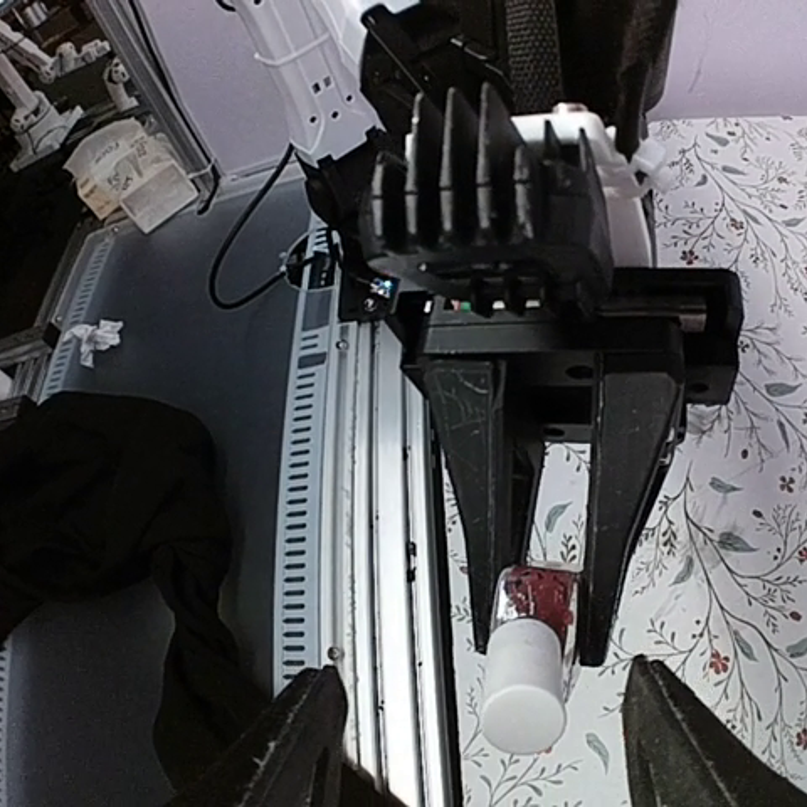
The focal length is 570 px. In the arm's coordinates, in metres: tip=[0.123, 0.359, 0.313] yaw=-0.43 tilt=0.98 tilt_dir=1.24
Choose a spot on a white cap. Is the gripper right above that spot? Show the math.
White cap: at (525, 718)
Spot straight below the gripper: (488, 693)
Offset right in the picture ≈ 0.007 m
Offset up in the picture ≈ -0.005 m
Picture right, in the arm's axes = (cos(yaw), sin(yaw)) = (cos(-0.43), sin(-0.43)) = (0.909, -0.417)
Picture up, in the arm's axes = (-sin(yaw), cos(yaw)) = (0.417, 0.909)
Move = offset right · picture right + offset up · picture up = 0.007 · (0.909, -0.417) + (-0.005) · (0.417, 0.909) = (0.004, -0.007) m
New position = tip + move = (0.123, 0.359) + (0.004, -0.007) = (0.127, 0.352) m
Distance to move = √(0.004² + (-0.007)²) = 0.008 m
Lined up (within 0.02 m)? 0.008 < 0.02, so yes
